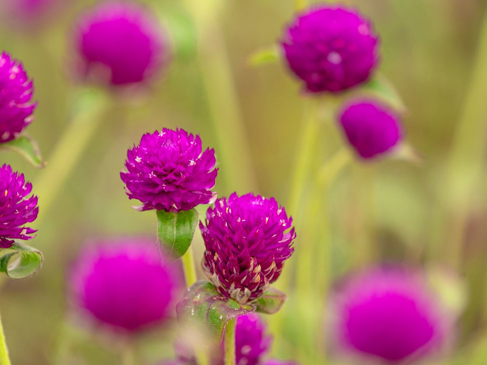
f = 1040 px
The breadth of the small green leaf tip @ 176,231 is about 0.8 centimetres.
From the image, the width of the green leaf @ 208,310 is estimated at 1.0 centimetres.
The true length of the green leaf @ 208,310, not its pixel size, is 1.6 centimetres.
